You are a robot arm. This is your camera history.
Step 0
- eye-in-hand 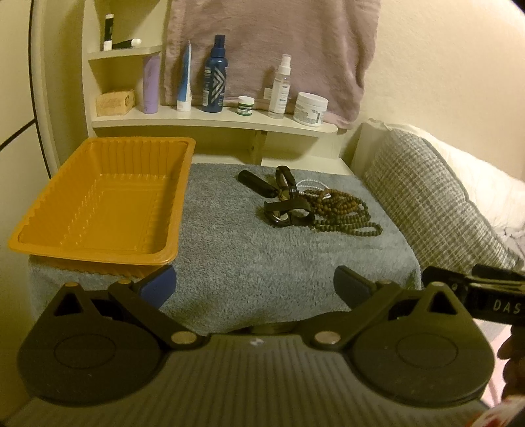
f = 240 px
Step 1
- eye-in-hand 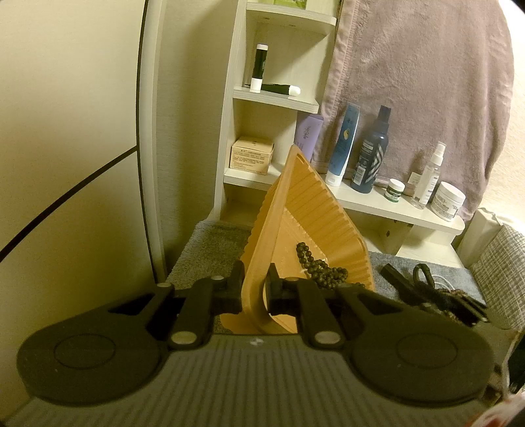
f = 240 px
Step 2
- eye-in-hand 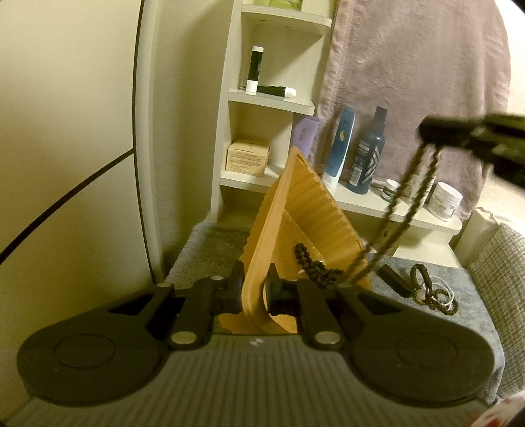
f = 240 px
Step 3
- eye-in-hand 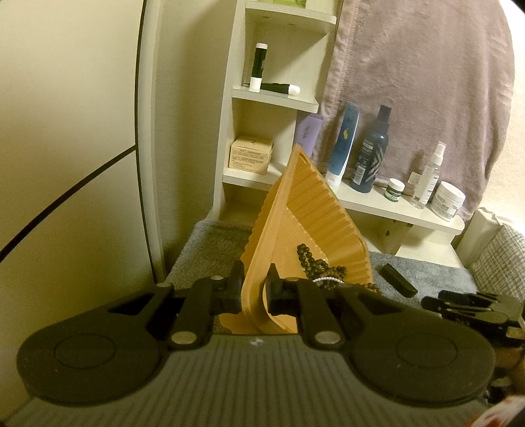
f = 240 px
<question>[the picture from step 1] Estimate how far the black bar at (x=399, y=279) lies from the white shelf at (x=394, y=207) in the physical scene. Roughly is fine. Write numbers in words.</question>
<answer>One hundred twenty-five millimetres</answer>
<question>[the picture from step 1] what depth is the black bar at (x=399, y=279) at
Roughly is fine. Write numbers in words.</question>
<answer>Three hundred forty-two millimetres</answer>
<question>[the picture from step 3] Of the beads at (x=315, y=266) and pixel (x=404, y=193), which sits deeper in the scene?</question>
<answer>Pixel (x=404, y=193)</answer>
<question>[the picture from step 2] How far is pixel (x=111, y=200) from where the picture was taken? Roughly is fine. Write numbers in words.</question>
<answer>Three hundred sixty-six millimetres</answer>
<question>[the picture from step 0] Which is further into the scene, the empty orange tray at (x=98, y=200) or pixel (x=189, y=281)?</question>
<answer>The empty orange tray at (x=98, y=200)</answer>
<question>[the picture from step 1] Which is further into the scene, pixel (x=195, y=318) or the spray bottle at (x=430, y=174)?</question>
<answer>The spray bottle at (x=430, y=174)</answer>
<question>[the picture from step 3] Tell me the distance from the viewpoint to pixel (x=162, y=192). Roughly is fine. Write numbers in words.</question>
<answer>Five hundred twenty millimetres</answer>
